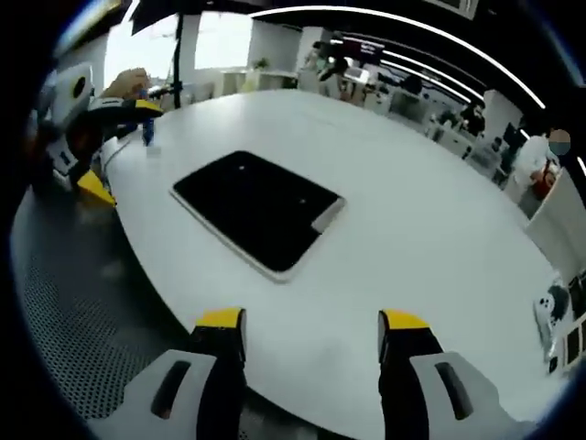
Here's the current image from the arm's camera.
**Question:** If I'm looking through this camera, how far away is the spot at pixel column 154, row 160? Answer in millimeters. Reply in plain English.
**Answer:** The spot at pixel column 154, row 160 appears at a camera distance of 296 millimeters.

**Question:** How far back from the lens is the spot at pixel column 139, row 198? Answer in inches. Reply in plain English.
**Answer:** Relative to the camera, the spot at pixel column 139, row 198 sits at a depth of 8.7 inches.

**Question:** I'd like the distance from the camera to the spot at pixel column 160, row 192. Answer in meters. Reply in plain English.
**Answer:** Seen from the camera, the spot at pixel column 160, row 192 lies at a depth of 0.239 meters.

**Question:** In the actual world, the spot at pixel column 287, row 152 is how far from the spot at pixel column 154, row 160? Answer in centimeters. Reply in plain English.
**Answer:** The spot at pixel column 154, row 160 lies at a distance from the spot at pixel column 287, row 152 of about 28.9 centimeters.

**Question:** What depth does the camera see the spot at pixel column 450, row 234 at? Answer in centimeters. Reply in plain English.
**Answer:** From the viewpoint of this photo, the spot at pixel column 450, row 234 is 28.3 centimeters away.

